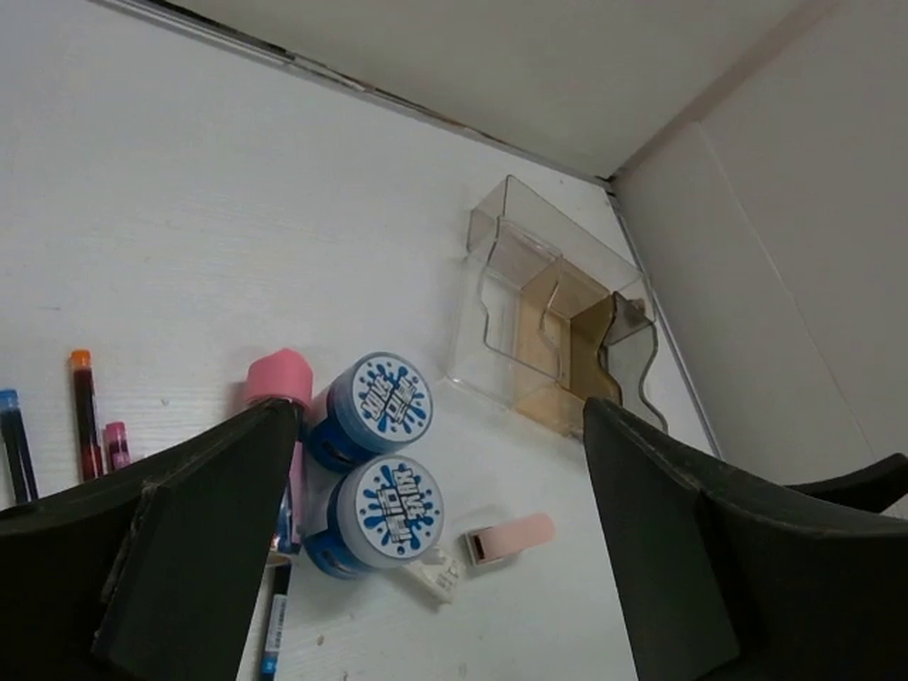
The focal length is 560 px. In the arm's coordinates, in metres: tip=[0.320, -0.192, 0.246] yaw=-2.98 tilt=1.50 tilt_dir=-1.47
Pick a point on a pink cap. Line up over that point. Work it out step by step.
Pink cap: at (281, 375)
Where the gripper would land: (199, 569)
Gap right in the image ~ 0.013 m
Gap up in the image ~ 0.110 m
Image right, in the arm's axes = (cos(yaw), sin(yaw)) = (cos(-2.98), sin(-2.98)) = (-0.987, -0.161)
Image up, in the arm's axes = (-sin(yaw), cos(yaw)) = (0.161, -0.987)
Move = gap right * image right + gap up * image up = 0.013 * (-0.987, -0.161) + 0.110 * (0.161, -0.987) = (0.005, -0.111) m
Target = tip + move = (0.320, -0.192) + (0.005, -0.111) = (0.325, -0.303) m
Distance to move = sqrt(0.005**2 + (-0.111)**2) = 0.111 m
Lined up already (within 0.02 m)? 0.111 >= 0.02, so no
